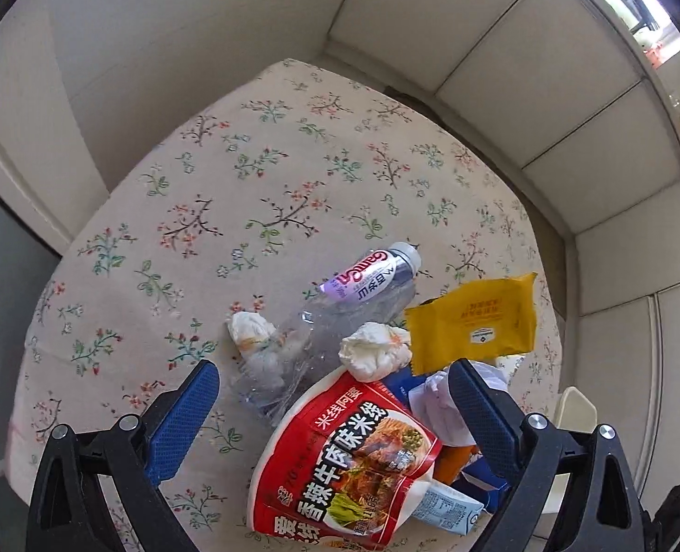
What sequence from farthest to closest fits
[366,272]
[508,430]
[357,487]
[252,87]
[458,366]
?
[252,87] → [366,272] → [357,487] → [458,366] → [508,430]

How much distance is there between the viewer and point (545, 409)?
0.294 m

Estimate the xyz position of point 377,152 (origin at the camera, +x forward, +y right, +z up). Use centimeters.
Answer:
(29.4, 4.1, 13.7)

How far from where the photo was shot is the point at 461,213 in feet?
1.036

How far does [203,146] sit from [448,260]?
0.277m

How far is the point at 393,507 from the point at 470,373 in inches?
3.38

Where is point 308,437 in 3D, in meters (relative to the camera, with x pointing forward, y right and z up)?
(0.139, -0.017, -0.089)

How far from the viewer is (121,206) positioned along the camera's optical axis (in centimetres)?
18.9

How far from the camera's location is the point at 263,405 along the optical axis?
0.624ft

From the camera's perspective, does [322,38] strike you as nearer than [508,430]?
No

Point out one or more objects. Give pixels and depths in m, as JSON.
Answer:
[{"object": "table", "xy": [252, 177], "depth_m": 0.242}]

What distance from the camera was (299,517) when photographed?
117mm

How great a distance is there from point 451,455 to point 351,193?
0.856ft

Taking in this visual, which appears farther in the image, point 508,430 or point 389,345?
point 389,345

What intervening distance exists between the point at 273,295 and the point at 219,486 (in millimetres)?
161

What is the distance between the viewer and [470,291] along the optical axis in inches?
8.50

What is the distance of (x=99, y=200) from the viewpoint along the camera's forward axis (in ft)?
0.650

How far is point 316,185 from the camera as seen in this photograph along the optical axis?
26.0 cm
